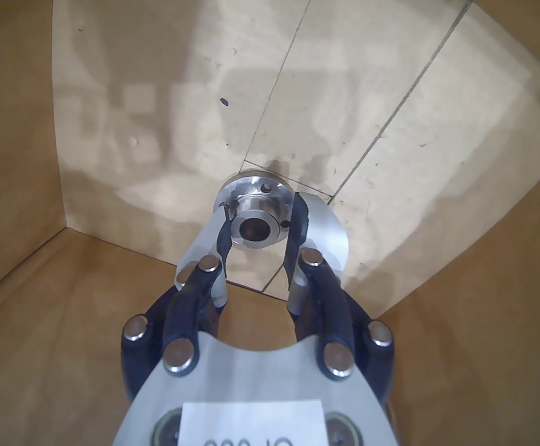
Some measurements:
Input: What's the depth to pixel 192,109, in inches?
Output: Somewhere near 4.2 inches.
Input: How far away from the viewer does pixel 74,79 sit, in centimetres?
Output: Looks like 9.9 centimetres.
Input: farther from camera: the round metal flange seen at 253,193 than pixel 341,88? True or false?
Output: True
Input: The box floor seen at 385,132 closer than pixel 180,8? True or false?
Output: False
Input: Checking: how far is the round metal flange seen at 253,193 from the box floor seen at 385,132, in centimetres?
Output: Around 8.1 centimetres.
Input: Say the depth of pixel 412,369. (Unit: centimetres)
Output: Depth: 16.1 centimetres.
